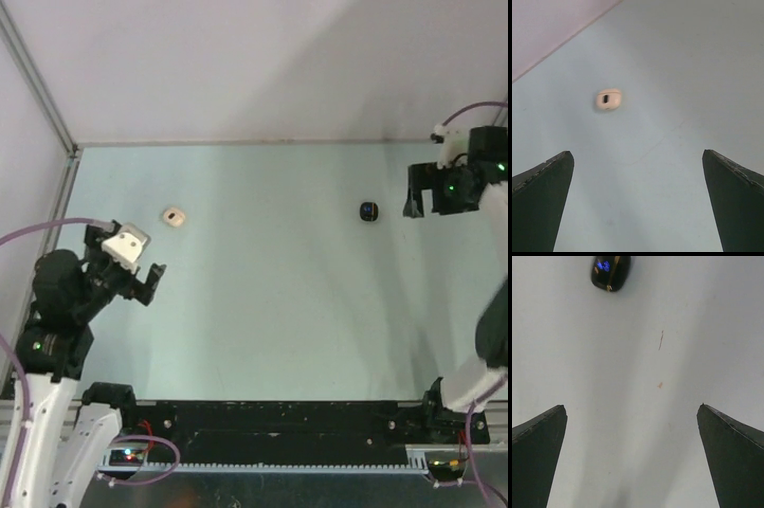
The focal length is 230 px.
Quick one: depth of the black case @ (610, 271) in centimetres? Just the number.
27.4

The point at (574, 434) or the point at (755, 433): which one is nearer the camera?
point at (755, 433)

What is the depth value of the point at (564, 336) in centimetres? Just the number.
32.2

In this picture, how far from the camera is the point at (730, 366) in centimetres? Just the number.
30.7

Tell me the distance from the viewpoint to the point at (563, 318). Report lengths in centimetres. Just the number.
31.8

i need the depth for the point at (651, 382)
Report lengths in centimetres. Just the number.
32.2

